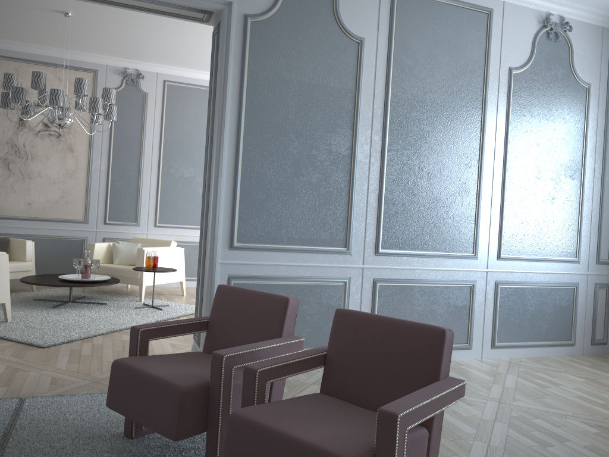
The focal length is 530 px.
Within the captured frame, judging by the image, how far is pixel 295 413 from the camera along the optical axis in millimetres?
1618

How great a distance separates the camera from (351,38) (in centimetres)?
347

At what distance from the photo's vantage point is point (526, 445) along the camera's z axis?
7.76 feet

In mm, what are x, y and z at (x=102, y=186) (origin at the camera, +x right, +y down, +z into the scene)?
(-2435, -395, 6358)

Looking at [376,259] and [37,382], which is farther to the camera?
[376,259]

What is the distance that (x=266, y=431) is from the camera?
1.49m

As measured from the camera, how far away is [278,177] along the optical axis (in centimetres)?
332

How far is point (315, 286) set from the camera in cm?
343

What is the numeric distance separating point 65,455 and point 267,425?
0.97 m

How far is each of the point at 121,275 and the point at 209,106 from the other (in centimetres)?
279

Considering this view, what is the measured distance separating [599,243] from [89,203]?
17.6ft

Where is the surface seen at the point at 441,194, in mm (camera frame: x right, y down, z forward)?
(975, -174, 3752)

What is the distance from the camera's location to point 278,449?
145 cm

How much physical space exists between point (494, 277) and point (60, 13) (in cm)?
454

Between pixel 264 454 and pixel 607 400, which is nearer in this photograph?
pixel 264 454

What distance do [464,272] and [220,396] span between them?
2.49 m

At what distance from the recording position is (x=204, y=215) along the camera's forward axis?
3355 mm

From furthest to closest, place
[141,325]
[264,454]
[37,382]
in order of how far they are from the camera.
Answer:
[37,382]
[141,325]
[264,454]

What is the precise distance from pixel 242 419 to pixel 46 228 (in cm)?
542

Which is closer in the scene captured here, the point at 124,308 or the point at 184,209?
the point at 124,308

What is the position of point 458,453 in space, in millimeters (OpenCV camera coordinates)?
(653, 995, 2239)

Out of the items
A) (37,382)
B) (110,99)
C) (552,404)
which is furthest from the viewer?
(110,99)

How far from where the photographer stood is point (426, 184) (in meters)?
3.71
